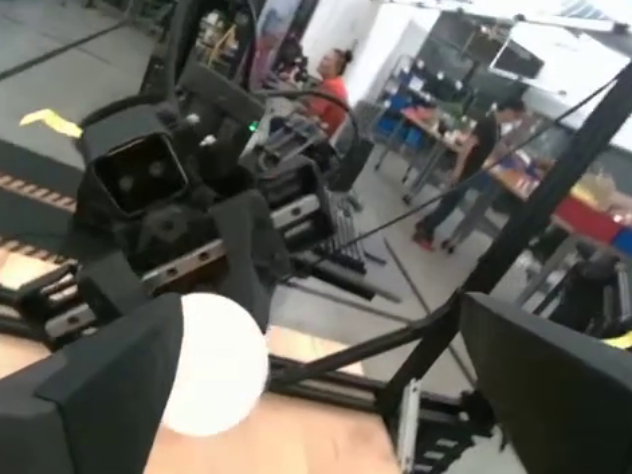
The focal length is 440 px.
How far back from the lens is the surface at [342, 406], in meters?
0.789 m.
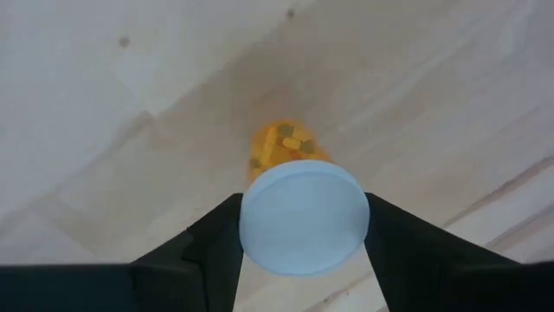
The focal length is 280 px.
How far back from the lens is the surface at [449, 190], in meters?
0.208 m.
